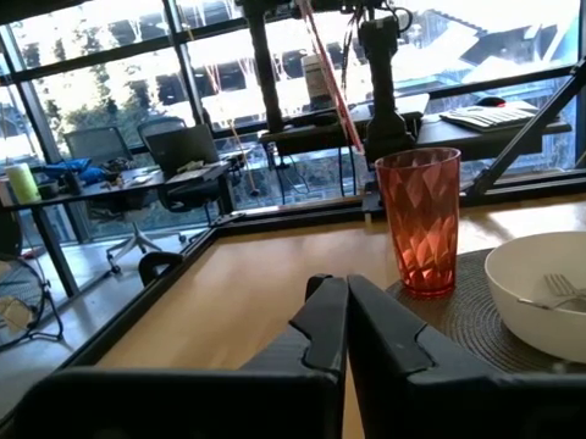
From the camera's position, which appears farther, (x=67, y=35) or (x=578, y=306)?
(x=67, y=35)

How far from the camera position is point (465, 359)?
0.060 meters

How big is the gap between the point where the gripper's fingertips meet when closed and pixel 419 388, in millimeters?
56

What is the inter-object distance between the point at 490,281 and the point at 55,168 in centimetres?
281.0

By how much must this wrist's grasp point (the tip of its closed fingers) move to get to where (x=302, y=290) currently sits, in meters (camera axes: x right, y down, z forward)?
(-0.002, 0.079, 0.440)

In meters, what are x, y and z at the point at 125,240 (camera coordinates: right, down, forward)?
(-1.492, 0.192, 3.578)

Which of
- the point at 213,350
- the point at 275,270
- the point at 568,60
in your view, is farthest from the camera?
the point at 568,60

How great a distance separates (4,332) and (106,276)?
84.6 cm

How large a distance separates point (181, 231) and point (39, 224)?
1.075 metres

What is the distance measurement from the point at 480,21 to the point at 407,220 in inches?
127.61

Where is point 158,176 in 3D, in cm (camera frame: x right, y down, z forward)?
(-81.3, -26.2, 242.7)

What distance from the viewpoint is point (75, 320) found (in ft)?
8.630

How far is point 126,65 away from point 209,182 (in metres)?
1.668

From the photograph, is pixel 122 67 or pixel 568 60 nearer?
pixel 568 60

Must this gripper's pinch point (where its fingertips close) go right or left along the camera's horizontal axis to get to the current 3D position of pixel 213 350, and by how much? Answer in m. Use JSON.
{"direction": "left", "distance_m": 0.106}

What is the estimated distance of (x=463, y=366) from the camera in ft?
0.188

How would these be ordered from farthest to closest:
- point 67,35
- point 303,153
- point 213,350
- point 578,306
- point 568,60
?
point 67,35 > point 568,60 > point 303,153 > point 213,350 > point 578,306

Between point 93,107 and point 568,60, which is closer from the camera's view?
point 568,60

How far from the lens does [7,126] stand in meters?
3.717

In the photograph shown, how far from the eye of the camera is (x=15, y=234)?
9.618 ft

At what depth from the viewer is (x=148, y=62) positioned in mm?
3418

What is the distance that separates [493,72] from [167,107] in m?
2.731

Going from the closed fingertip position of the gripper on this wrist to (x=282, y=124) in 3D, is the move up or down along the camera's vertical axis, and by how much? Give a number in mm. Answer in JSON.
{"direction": "up", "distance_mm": 307}

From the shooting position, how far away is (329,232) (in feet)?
2.468

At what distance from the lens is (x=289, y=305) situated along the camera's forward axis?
51.8cm

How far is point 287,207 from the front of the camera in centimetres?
88.8

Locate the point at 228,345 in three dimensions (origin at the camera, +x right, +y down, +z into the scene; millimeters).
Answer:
(-73, 146, 457)
